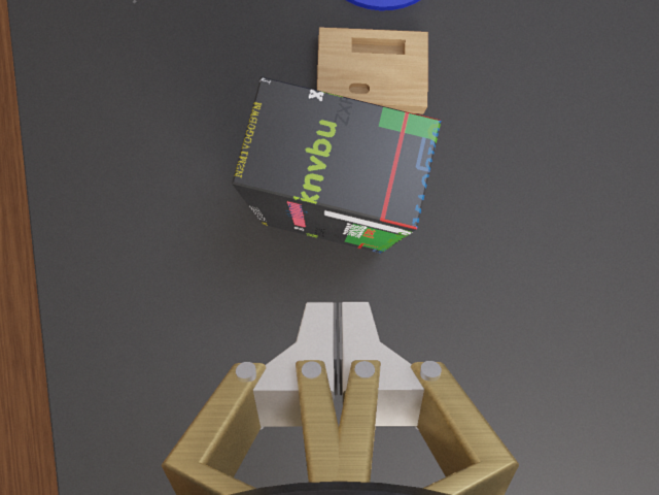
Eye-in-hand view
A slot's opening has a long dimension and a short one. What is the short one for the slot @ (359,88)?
6 millimetres

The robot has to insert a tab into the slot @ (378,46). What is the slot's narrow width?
9 millimetres

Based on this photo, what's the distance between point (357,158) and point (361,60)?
123 millimetres

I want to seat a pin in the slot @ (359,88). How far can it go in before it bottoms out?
5 millimetres

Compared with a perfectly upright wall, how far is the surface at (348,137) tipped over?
90°

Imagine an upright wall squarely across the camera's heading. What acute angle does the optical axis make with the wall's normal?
84°

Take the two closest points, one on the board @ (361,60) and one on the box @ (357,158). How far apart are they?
32 millimetres

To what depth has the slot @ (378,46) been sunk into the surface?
7 millimetres

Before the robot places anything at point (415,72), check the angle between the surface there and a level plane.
0°

